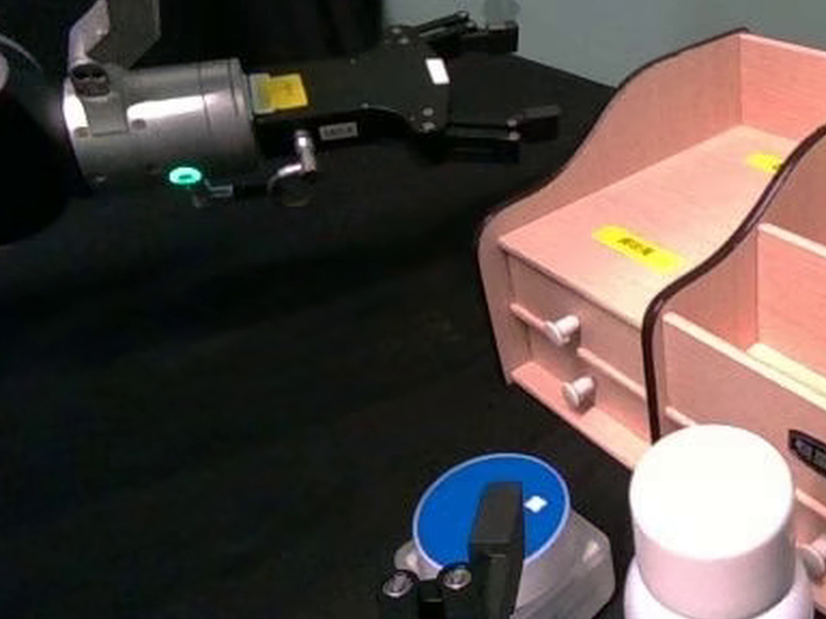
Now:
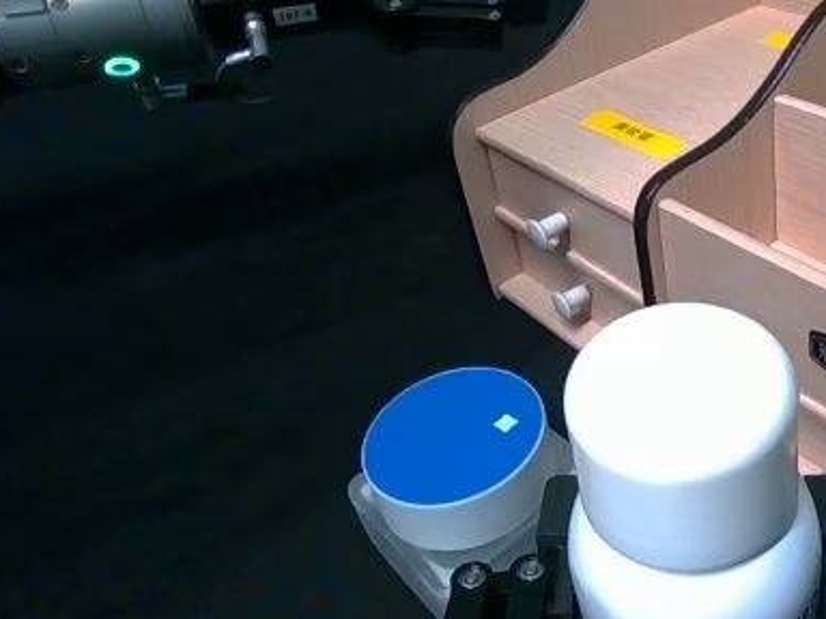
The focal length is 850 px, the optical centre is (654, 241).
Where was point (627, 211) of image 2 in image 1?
[633, 319]
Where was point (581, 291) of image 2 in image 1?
[587, 382]
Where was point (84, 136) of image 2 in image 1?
[109, 216]
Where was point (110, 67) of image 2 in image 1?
[175, 177]
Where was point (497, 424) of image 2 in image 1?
[529, 504]
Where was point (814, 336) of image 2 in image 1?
[792, 434]
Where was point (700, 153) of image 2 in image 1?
[696, 274]
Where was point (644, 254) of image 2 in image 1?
[649, 358]
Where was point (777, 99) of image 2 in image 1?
[760, 228]
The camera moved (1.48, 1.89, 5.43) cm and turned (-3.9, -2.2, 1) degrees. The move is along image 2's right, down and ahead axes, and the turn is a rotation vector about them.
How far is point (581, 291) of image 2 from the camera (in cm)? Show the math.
Same point in image 1: (587, 382)
Lens distortion: small
With the camera's turn undone = (587, 382) rotated by (3.9, 2.2, -1) degrees = (622, 324)
Parallax in x = 622 - 581 = 41 px
Pixels from centre = 622 - 654 = -32 px
Depth = (focal length · move right - pixels from centre · move ahead) / parallax = (850 · 1.48 - (-32) · 5.43) / 41 = (1258 - (-173.76)) / 41 = 1431.76 / 41 = 34.9 cm
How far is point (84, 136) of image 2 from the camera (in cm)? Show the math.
Same point in image 1: (109, 216)
Lens distortion: small
With the camera's turn undone = (109, 216) rotated by (3.9, 2.2, -1) degrees = (151, 168)
Parallax in x = 151 - 84 = 67 px
Pixels from centre = 151 - 654 = -503 px
Depth = (focal length · move right - pixels from centre · move ahead) / parallax = (850 · 1.48 - (-503) · 5.43) / 67 = (1258 - (-2731.29)) / 67 = 3989.29 / 67 = 59.5 cm
